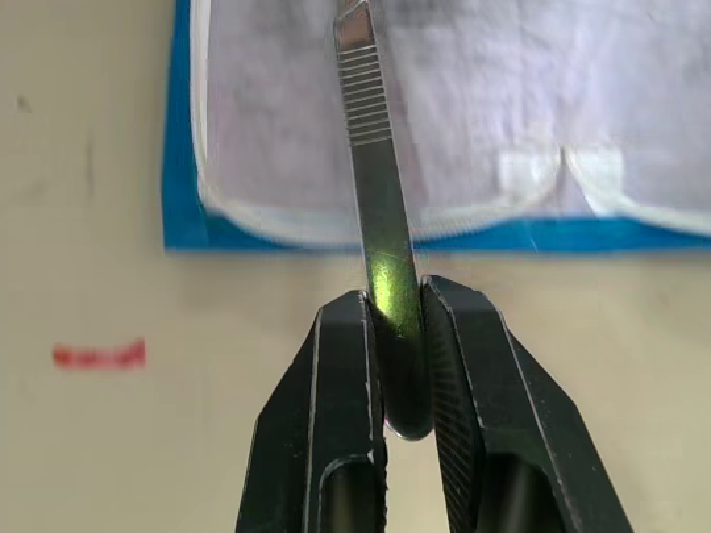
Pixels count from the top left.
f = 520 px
Checking: how far is the point at (494, 208) from my camera right now in m? 0.117 meters.
What is the distance between the point at (593, 126) and the point at (40, 352), measured point to point in m? 0.137 meters.
Depth to the point at (49, 329), please. Give it in m. 0.114 meters.
Find the depth of the point at (593, 126). Give it in m. 0.121 meters.
distance from camera to the point at (443, 205) in m? 0.115 meters.
